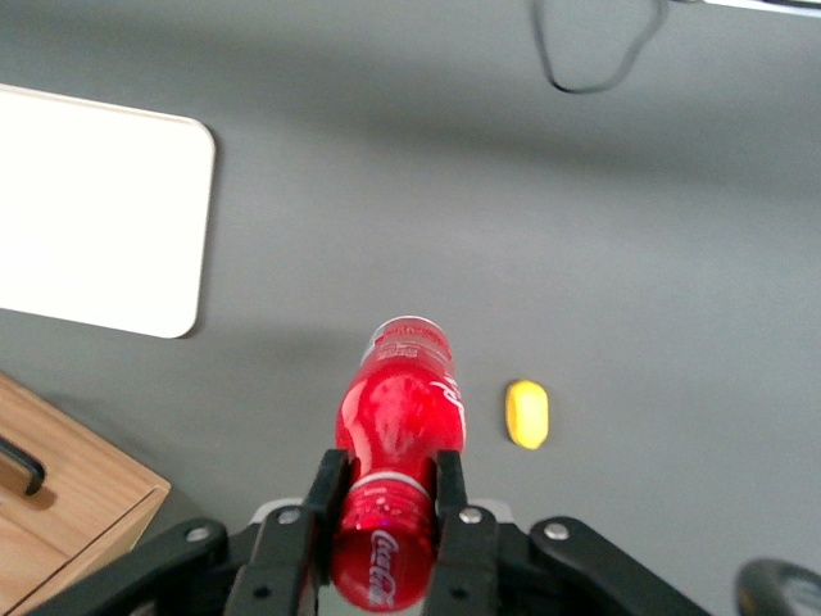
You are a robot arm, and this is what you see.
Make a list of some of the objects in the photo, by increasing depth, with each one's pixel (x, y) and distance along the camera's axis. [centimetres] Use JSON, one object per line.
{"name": "wooden drawer box", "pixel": [94, 501], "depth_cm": 55.9}
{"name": "yellow oval object", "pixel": [527, 402], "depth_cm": 57.8}
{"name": "white rectangular board", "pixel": [104, 207], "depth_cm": 60.0}

